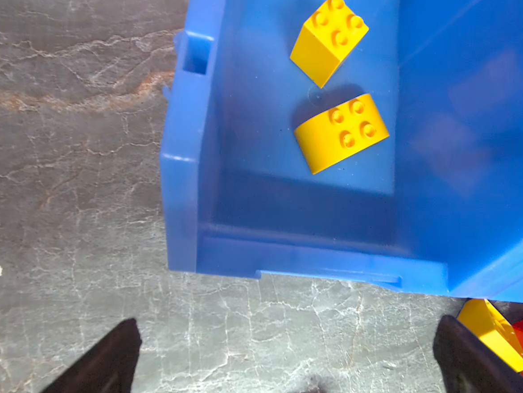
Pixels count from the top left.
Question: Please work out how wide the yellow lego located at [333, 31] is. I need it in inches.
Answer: It measures about 1.3 in.

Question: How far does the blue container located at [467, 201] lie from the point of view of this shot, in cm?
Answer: It's roughly 15.4 cm from the lens.

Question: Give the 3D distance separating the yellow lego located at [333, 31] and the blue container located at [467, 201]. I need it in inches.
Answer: The distance is about 4.6 in.

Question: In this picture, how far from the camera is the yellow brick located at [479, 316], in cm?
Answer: Maybe 20.2 cm.

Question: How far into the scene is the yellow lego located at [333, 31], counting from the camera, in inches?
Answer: Somewhere near 7.3 in.

